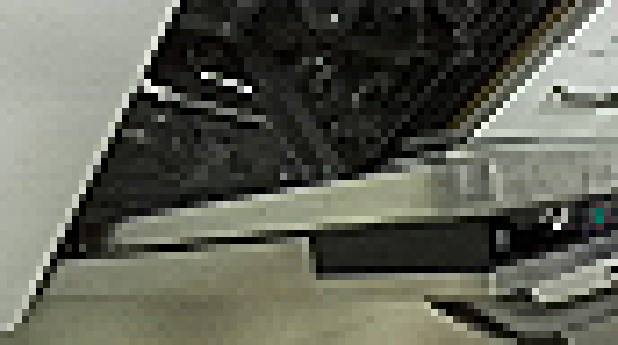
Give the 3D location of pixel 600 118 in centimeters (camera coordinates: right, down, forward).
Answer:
(59.6, -11.1, 129.4)

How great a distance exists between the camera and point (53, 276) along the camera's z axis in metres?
0.798

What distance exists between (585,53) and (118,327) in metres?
0.860

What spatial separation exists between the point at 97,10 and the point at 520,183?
1.109 feet

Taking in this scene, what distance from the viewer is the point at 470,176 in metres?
0.375

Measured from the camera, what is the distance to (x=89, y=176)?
68.7 cm

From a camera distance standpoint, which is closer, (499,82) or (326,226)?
(326,226)

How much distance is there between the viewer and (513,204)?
38.0 centimetres

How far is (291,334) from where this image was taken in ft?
4.082

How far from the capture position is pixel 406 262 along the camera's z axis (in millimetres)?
407

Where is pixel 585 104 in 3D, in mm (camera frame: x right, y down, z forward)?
(507, -125, 1160)

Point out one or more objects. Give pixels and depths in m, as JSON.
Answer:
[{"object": "door", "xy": [477, 183], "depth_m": 0.374}]

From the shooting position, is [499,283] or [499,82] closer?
[499,283]

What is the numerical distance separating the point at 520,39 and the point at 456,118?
0.161m

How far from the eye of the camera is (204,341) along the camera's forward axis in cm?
113.9

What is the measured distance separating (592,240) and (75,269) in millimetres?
589

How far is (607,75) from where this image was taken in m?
1.121
